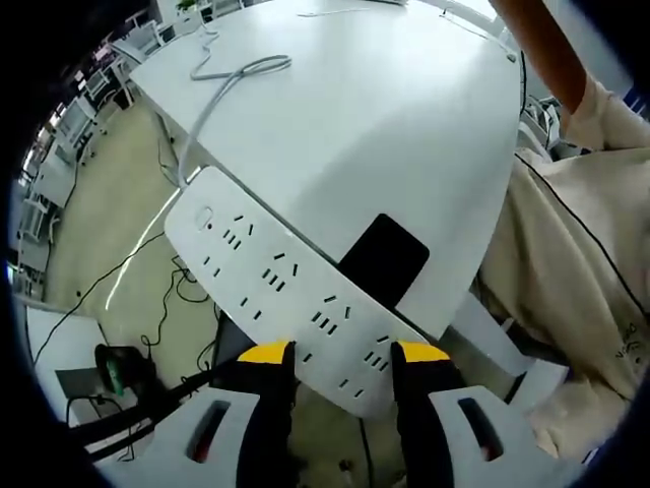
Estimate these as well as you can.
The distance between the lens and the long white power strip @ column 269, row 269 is 13 centimetres.
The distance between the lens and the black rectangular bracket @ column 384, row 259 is 15 centimetres.
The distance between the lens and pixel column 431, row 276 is 15 centimetres.
